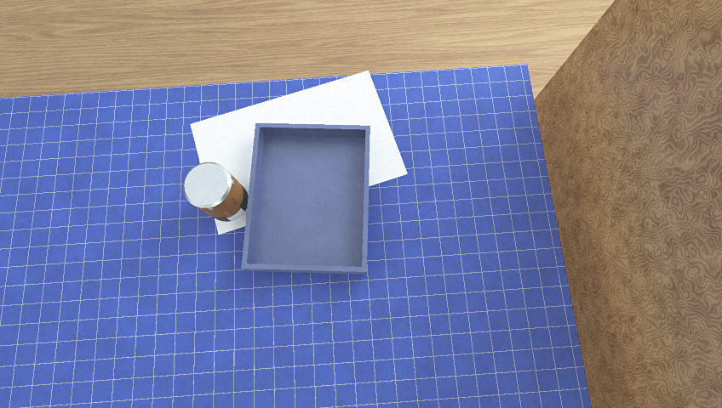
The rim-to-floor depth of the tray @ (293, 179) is 0.036m.
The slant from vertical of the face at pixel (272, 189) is 90 degrees.
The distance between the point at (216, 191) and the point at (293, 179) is 0.150m.
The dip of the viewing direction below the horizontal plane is 76 degrees.
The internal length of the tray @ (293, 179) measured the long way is 0.238m.
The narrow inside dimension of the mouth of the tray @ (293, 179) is 0.185m.
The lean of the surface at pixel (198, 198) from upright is 89 degrees.
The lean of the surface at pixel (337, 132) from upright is 3 degrees.
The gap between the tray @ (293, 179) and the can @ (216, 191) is 0.010m.
